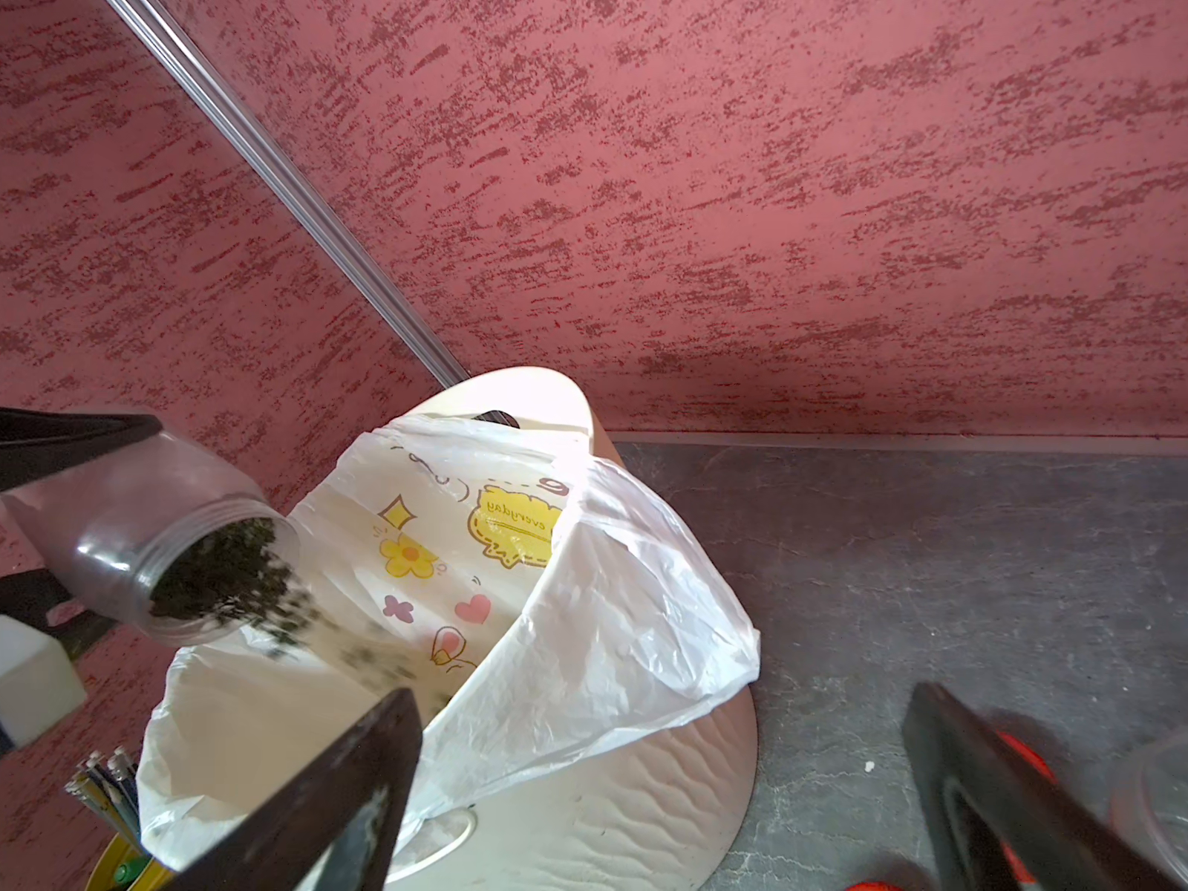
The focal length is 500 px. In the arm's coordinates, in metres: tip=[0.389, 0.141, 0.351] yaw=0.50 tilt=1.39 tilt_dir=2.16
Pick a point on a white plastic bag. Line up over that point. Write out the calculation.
White plastic bag: at (623, 615)
Going straight down, the gripper lands: below the picture
Gap right in the picture: about -0.047 m
Gap up in the picture: about 0.070 m
Picture right, in the arm's axes = (cos(yaw), sin(yaw)) = (cos(0.50), sin(0.50)) = (0.878, 0.479)
Picture up, in the arm's axes = (-sin(yaw), cos(yaw)) = (-0.479, 0.878)
Move = gap right * picture right + gap up * picture up = -0.047 * (0.878, 0.479) + 0.070 * (-0.479, 0.878) = (-0.075, 0.039) m
Target = tip + move = (0.389, 0.141) + (-0.075, 0.039) = (0.314, 0.180) m
Length of the move = sqrt((-0.075)^2 + 0.039^2) = 0.085 m
Lined up already (within 0.02 m)? 0.085 >= 0.02, so no
